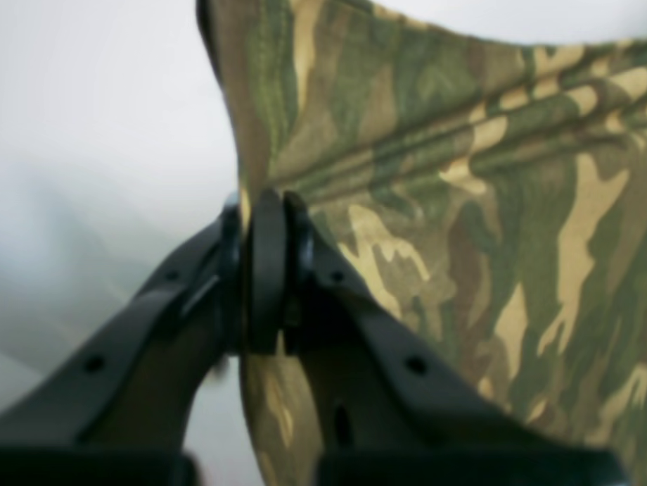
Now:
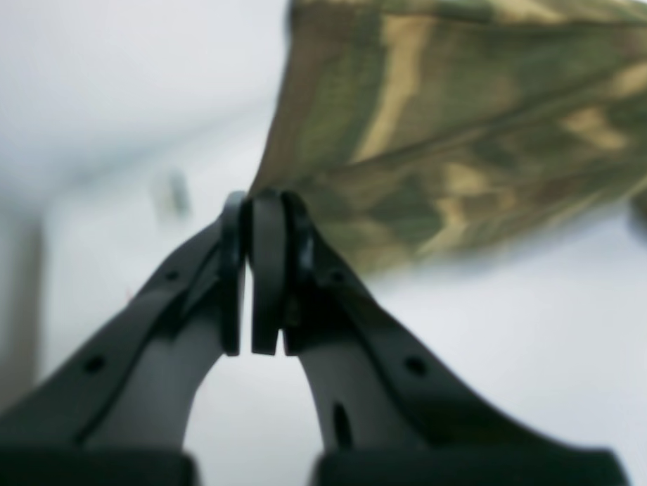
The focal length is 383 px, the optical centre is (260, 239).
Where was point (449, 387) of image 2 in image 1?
on the gripper
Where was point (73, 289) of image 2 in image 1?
hidden
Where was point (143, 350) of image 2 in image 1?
on the gripper
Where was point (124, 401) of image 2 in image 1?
on the gripper
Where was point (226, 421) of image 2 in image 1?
out of view
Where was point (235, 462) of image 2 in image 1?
out of view
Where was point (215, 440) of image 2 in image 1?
out of view
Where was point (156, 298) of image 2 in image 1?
on the gripper
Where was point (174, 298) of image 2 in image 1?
on the gripper
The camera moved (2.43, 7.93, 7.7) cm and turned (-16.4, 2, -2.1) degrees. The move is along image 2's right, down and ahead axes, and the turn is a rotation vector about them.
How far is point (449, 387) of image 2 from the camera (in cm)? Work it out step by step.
Match in image 1: it moves with the camera, so can't triangulate
Depth ≈ 5.9 cm
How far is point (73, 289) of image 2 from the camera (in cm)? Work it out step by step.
Match in image 1: hidden, so can't triangulate
Depth ≈ 53.1 cm
